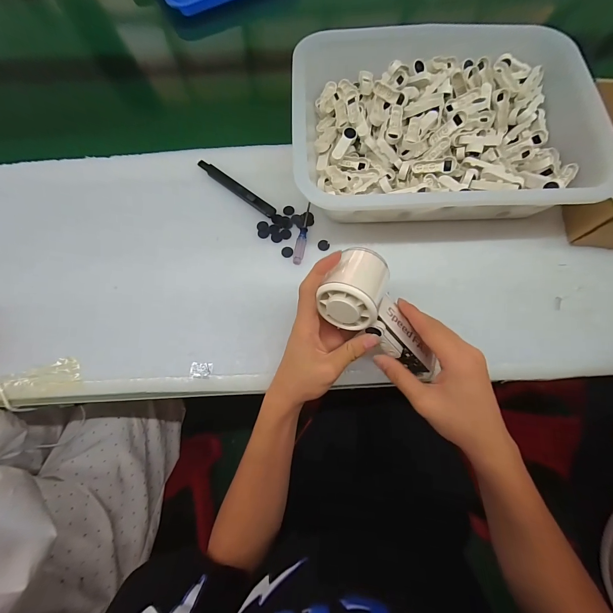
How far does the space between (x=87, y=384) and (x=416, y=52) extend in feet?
1.993

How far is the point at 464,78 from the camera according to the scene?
0.383 meters

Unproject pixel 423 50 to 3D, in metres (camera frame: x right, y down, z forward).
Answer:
(0.166, -0.364, 0.423)

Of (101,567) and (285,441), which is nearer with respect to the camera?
(285,441)

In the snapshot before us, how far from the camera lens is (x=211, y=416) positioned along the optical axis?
0.837 m

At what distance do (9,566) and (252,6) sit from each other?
36.96 inches

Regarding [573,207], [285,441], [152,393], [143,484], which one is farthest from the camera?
[143,484]

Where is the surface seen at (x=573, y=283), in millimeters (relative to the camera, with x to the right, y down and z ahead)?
(330, -29, 368)

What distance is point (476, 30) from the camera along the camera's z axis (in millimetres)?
404

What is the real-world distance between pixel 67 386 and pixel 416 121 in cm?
52.0

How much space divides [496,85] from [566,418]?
761mm

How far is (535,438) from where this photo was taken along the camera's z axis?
0.799 metres

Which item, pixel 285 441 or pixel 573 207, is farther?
pixel 573 207

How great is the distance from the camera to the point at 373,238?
0.403 meters

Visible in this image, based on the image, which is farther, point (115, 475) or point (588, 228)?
point (115, 475)

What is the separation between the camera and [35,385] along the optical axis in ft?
1.090

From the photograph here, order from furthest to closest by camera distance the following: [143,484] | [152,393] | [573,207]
[143,484], [573,207], [152,393]

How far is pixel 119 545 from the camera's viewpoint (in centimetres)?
44.7

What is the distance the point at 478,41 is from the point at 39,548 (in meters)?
0.794

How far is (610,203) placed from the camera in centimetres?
32.4

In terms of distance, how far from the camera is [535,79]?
389 mm

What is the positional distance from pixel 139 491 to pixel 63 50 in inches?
35.94

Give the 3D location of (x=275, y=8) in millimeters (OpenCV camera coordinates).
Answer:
(-65, -625, 624)
